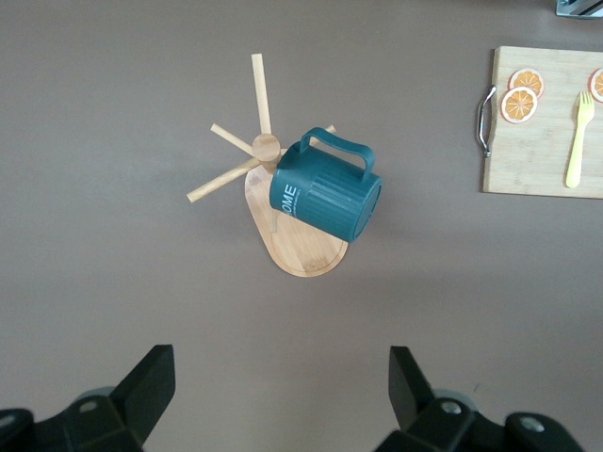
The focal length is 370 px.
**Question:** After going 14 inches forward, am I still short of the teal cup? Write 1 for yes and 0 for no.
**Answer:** 0

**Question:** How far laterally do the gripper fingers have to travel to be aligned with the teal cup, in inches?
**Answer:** 1.4 inches right.

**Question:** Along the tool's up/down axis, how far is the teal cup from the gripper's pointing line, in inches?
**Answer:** 3.2 inches up.

